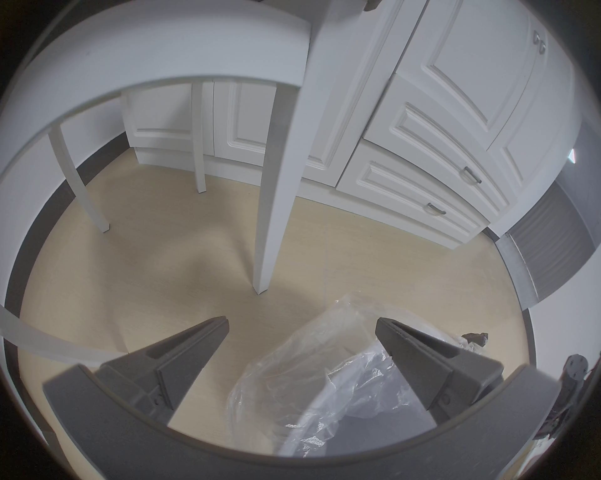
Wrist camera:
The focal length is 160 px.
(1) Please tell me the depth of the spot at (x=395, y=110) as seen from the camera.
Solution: 0.284 m.
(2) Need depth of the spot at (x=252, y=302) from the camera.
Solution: 0.322 m.
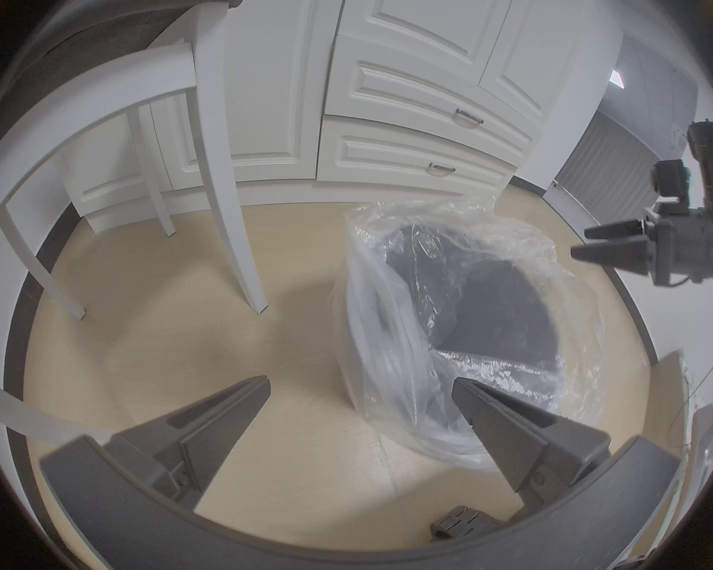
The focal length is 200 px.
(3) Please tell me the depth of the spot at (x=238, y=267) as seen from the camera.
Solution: 0.250 m.
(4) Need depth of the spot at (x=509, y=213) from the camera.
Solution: 0.942 m.
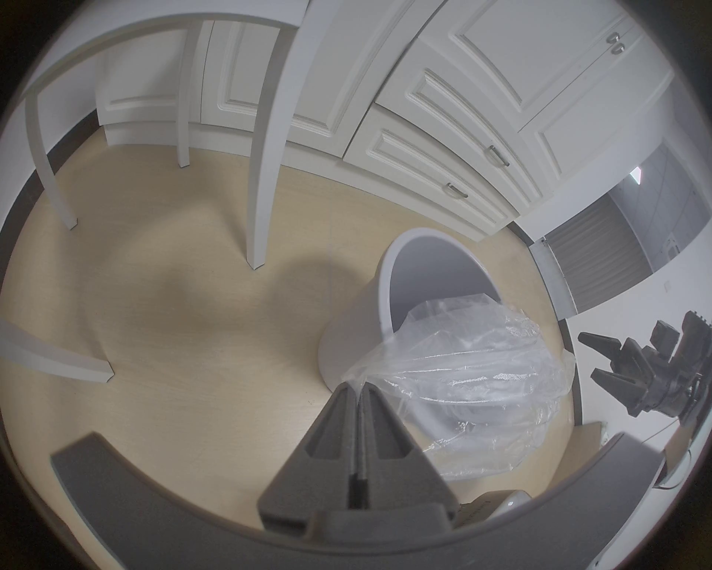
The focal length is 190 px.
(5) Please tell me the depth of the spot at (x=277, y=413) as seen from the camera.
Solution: 0.256 m.
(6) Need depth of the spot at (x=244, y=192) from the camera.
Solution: 0.395 m.
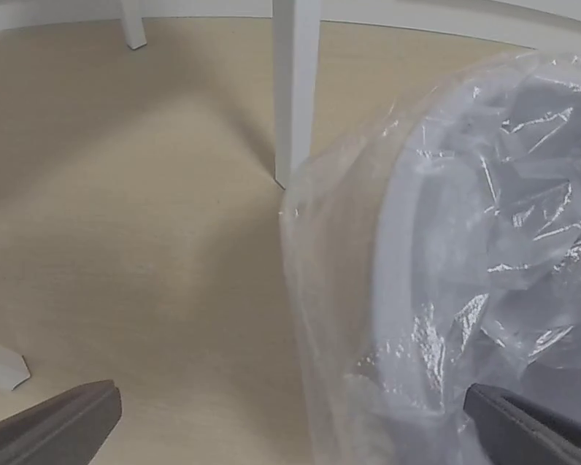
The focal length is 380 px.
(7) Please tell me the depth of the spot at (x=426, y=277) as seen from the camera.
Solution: 0.099 m.
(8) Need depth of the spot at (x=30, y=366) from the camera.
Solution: 0.299 m.
